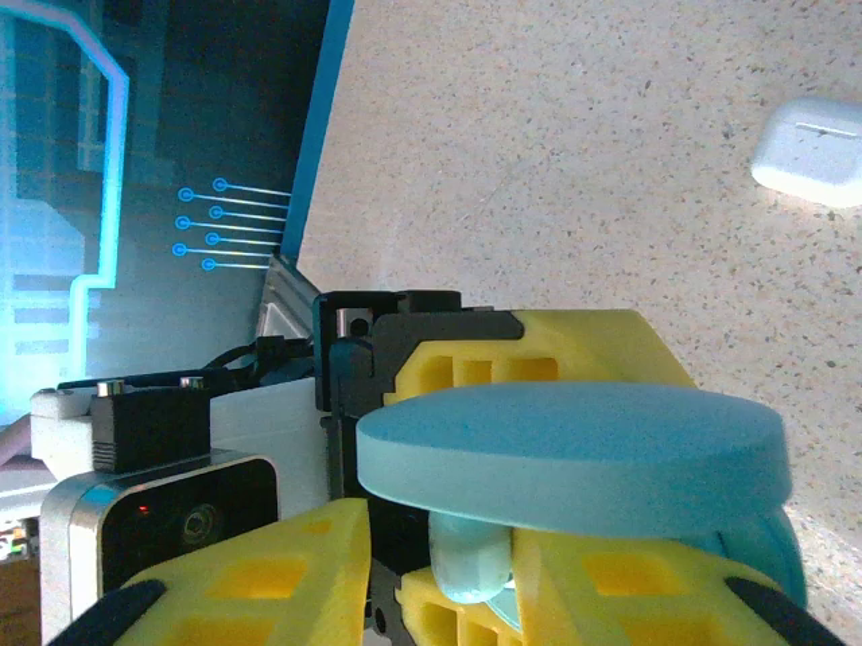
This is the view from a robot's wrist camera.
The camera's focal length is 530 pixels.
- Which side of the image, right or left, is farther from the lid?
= left
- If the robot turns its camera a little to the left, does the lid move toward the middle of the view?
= no
